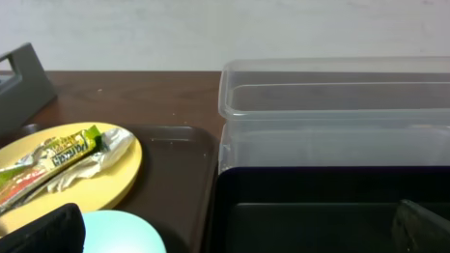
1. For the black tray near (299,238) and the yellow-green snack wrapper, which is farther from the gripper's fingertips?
The yellow-green snack wrapper
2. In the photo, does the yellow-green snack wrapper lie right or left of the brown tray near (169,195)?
Left
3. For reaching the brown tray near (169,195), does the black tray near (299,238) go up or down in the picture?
Up
